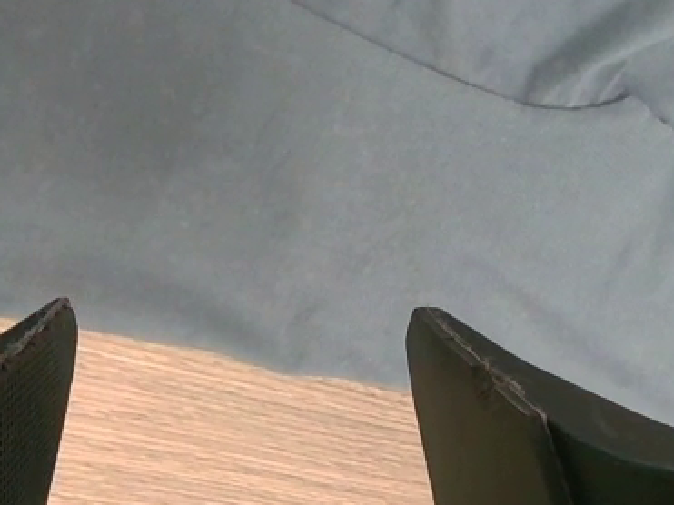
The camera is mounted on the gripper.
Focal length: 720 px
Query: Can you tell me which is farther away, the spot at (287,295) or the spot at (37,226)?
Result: spot at (287,295)
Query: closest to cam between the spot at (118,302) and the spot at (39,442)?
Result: spot at (39,442)
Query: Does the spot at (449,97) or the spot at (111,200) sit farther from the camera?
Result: spot at (449,97)
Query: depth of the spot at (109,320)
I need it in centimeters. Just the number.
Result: 21.1
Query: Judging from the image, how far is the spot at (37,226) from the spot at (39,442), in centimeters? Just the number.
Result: 9.0
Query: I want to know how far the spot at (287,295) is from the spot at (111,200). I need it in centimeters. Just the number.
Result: 6.6
